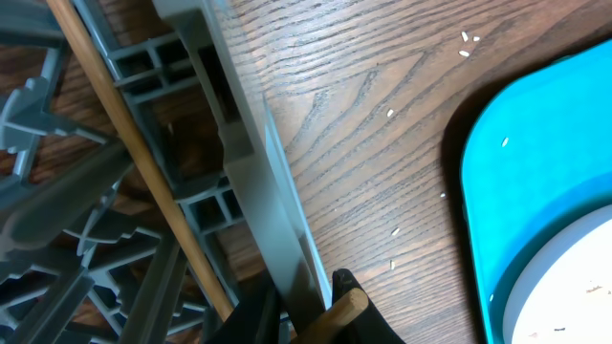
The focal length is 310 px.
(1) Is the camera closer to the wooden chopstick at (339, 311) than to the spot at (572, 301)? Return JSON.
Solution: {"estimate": true}
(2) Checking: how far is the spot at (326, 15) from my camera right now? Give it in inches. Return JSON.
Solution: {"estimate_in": 6}
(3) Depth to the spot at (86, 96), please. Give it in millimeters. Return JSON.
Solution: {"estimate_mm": 145}
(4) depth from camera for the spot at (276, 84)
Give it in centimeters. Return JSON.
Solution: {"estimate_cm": 16}
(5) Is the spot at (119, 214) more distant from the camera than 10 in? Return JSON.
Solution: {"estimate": false}
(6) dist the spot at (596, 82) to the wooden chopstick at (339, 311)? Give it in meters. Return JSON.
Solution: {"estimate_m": 0.23}
